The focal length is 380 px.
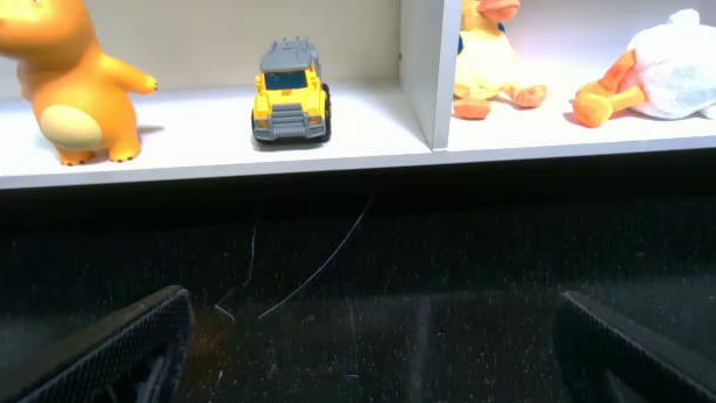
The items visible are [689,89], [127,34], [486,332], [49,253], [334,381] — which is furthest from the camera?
[127,34]

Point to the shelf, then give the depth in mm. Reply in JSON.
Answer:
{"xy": [332, 141], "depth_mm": 320}

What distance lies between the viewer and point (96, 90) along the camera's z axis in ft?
0.90

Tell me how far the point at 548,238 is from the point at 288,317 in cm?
25.0

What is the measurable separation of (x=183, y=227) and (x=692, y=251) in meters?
0.47

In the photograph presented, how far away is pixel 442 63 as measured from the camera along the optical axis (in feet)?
0.86

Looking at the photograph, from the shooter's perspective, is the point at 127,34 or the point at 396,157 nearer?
the point at 396,157

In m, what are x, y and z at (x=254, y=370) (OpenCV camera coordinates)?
(-0.069, 0.113, 0.248)

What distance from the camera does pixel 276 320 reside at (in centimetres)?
28.3

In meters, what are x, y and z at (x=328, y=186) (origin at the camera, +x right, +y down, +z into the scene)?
(-0.034, -0.017, 0.438)

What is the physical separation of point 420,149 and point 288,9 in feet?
0.77

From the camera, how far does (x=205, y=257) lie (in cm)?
34.2

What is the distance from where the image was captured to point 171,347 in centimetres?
9.2

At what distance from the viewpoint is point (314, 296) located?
0.30 meters

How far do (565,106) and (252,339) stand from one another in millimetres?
347

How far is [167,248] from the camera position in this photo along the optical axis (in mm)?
354

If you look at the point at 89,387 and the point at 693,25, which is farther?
the point at 693,25

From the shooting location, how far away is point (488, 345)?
26.5cm

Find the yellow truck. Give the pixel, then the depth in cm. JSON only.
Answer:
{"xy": [293, 93], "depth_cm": 28.7}
